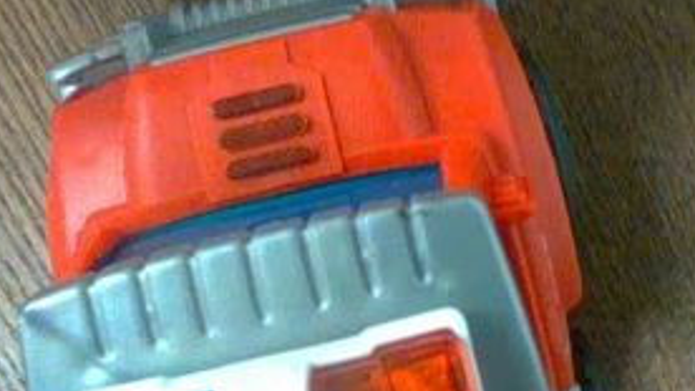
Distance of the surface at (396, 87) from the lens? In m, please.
0.083 meters.
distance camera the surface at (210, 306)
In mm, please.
66 millimeters.
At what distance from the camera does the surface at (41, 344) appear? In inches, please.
2.7 inches.
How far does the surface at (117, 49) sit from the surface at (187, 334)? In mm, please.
46 millimeters.
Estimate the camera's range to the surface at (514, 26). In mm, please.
124 millimeters.
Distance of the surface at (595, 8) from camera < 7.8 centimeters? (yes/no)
No.
